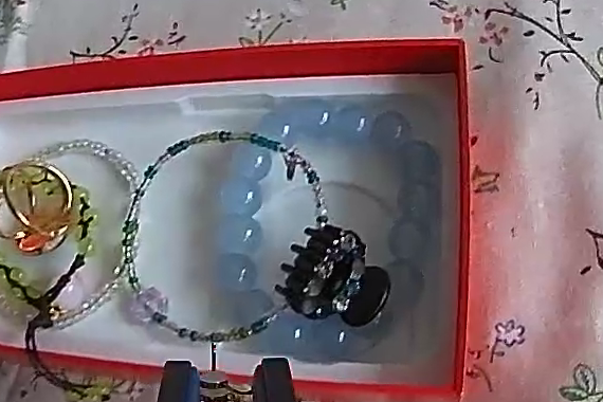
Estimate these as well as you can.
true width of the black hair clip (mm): 26
